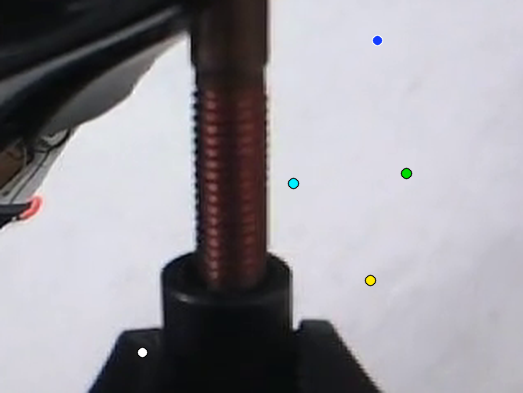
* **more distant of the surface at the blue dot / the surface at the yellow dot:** surface at the blue dot
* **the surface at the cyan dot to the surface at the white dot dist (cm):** 39
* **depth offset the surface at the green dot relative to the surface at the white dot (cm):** 33
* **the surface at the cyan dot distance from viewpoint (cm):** 49
